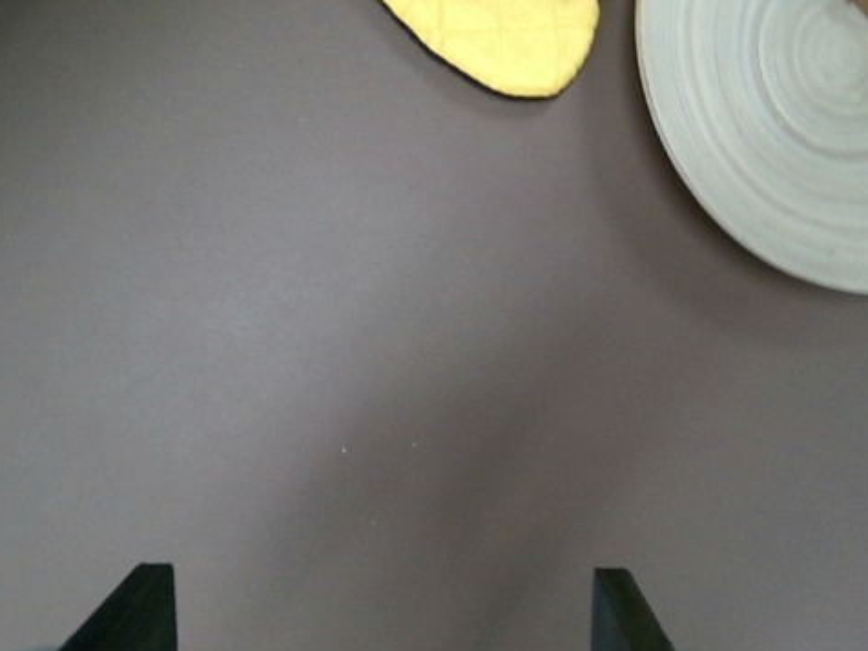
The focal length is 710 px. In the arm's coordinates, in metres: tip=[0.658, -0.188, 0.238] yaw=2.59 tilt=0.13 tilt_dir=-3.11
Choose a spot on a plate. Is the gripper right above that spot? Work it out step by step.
Plate: pixel (825, 152)
Going straight down, the gripper lands at: (368, 420)
Gap right in the picture ≈ 0.275 m
Gap up in the picture ≈ 0.150 m
Picture right, in the arm's axes = (cos(yaw), sin(yaw)) = (cos(2.59), sin(2.59)) = (-0.852, 0.524)
Picture up, in the arm's axes = (-sin(yaw), cos(yaw)) = (-0.524, -0.852)
Move = gap right × picture right + gap up × picture up = 0.275 × (-0.852, 0.524) + 0.150 × (-0.524, -0.852) = (-0.313, 0.016) m
Goal = tip + move = (0.658, -0.188) + (-0.313, 0.016) = (0.345, -0.172) m
Distance to move = √((-0.313)² + 0.016²) = 0.313 m
Lined up (within 0.02 m)? 0.313 ≥ 0.02, so no
